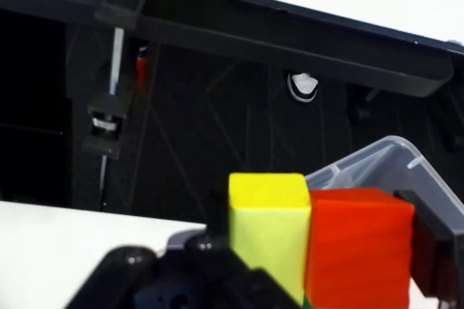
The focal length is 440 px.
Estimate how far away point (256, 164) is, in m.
1.204
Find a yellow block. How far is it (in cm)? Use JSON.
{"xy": [268, 195], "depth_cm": 14.7}
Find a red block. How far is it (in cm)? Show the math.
Pixel: (359, 244)
Edge pixels: (308, 246), (411, 252)
Size in the image = √((411 - 308)² + (252 - 246)²) = 103 px
Actual size ≈ 3.5 cm
Depth = focal length × actual size / size in the image = 440 × 3.5 / 103 = 15.0 cm
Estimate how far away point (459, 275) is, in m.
0.099
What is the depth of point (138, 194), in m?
1.056
